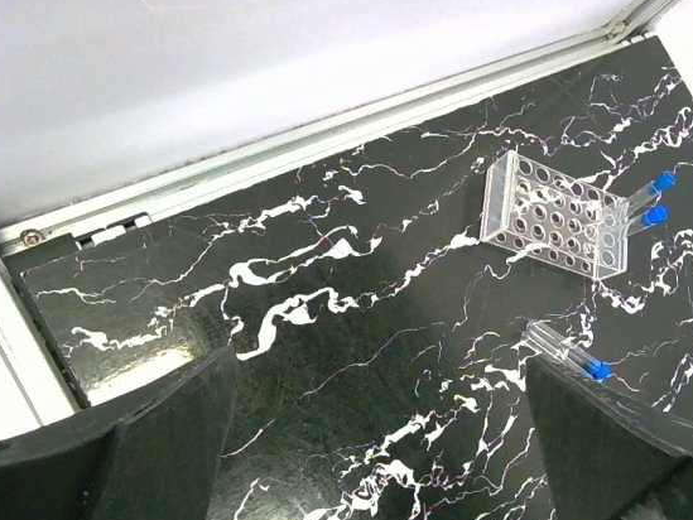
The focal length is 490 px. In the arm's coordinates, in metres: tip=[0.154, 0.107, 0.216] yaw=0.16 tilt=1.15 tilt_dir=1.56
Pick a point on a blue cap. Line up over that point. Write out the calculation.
Blue cap: at (657, 215)
Spot straight below the gripper: (279, 400)
Offset right in the picture ≈ 0.278 m
Offset up in the picture ≈ 0.150 m
Picture right, in the arm's axes = (cos(yaw), sin(yaw)) = (cos(0.16), sin(0.16)) = (0.987, 0.159)
Picture up, in the arm's axes = (-sin(yaw), cos(yaw)) = (-0.159, 0.987)
Move = offset right · picture right + offset up · picture up = 0.278 · (0.987, 0.159) + 0.150 · (-0.159, 0.987) = (0.251, 0.192) m
Goal = tip + move = (0.154, 0.107) + (0.251, 0.192) = (0.405, 0.299) m
Length of the move = √(0.251² + 0.192²) = 0.316 m
Lined up before the move (within 0.02 m)? 0.316 ≥ 0.02, so no
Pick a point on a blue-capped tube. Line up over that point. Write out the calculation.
Blue-capped tube: at (544, 340)
Spot straight below the gripper: (279, 400)
Offset right in the picture ≈ 0.223 m
Offset up in the picture ≈ 0.057 m
Picture right, in the arm's axes = (cos(yaw), sin(yaw)) = (cos(0.16), sin(0.16)) = (0.987, 0.159)
Picture up, in the arm's axes = (-sin(yaw), cos(yaw)) = (-0.159, 0.987)
Move = offset right · picture right + offset up · picture up = 0.223 · (0.987, 0.159) + 0.057 · (-0.159, 0.987) = (0.211, 0.092) m
Goal = tip + move = (0.154, 0.107) + (0.211, 0.092) = (0.365, 0.199) m
Length of the move = √(0.211² + 0.092²) = 0.230 m
Lined up before the move (within 0.02 m)? 0.230 ≥ 0.02, so no
